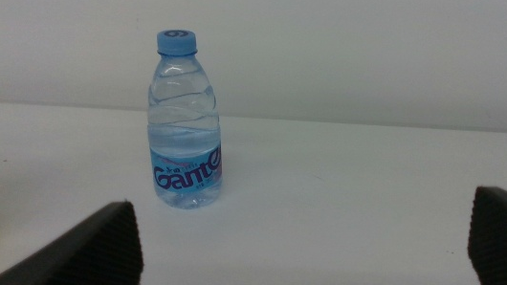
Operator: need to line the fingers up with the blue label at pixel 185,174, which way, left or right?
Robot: Left, that's it.
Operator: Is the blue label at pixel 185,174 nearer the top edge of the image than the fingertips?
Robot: Yes.
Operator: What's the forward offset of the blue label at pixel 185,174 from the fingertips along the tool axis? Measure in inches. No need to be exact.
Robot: Estimated 10 in.
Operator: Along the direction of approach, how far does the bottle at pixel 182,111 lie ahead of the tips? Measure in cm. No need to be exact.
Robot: 27 cm along the approach axis.
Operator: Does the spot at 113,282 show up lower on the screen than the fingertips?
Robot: Yes.
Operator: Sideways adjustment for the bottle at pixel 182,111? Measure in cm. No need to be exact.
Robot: Something like 10 cm to the left.
